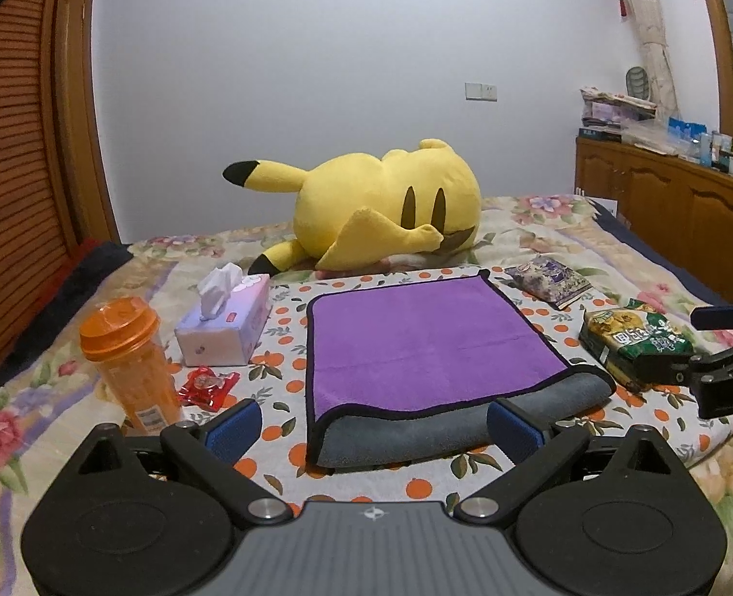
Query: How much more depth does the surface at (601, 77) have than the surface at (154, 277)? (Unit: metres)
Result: ~0.756 metres
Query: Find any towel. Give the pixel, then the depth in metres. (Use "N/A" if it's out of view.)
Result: (421, 342), 0.434 metres
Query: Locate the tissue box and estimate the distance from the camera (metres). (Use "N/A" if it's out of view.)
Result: (223, 322), 0.400 metres
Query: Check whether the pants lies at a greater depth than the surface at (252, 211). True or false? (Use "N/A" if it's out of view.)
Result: N/A
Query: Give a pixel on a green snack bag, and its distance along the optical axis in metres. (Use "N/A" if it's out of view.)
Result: (638, 344), 0.325 metres
